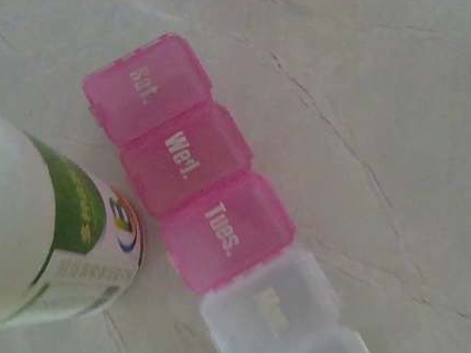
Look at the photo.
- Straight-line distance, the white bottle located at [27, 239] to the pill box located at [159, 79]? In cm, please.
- Roughly 8.2 cm
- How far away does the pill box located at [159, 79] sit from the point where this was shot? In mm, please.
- Roughly 147 mm
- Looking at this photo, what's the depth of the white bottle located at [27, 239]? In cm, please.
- Roughly 8.6 cm
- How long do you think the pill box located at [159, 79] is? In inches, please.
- Roughly 1.6 in
